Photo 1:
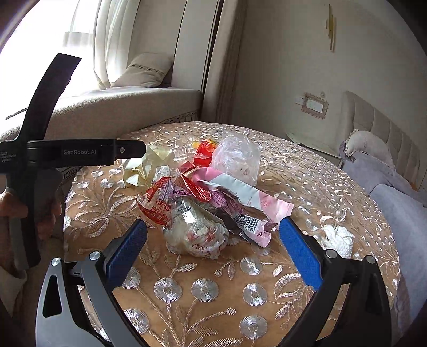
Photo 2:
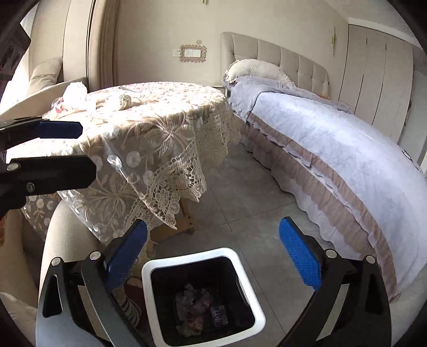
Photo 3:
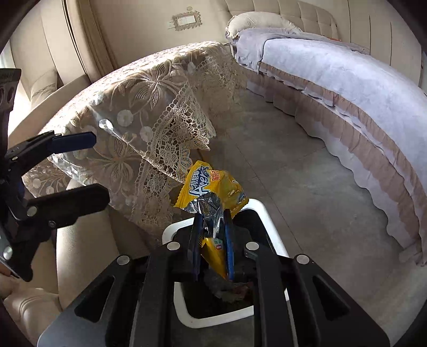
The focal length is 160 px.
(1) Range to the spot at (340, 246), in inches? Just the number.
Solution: 16.7
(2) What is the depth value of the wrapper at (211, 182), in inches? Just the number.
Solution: 4.2
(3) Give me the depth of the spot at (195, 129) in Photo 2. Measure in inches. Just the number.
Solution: 11.1
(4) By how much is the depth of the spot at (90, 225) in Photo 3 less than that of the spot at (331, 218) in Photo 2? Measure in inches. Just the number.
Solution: 15.2
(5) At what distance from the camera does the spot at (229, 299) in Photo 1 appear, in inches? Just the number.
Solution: 4.5
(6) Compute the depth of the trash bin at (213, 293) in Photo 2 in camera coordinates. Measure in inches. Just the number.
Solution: 17.1
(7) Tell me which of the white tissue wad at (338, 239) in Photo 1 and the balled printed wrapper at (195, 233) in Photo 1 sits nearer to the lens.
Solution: balled printed wrapper
